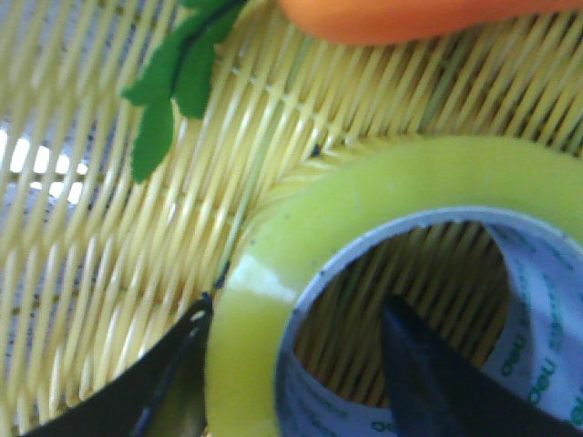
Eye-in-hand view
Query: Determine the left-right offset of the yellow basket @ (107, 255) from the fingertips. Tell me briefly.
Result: 2 inches left to line up with the yellow basket @ (107, 255).
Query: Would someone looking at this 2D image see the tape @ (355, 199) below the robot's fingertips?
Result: No.
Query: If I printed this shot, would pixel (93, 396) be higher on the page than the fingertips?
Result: No.
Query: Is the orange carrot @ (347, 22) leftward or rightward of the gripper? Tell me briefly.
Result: I'd say right.
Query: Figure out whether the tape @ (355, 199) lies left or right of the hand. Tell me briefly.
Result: That's right.
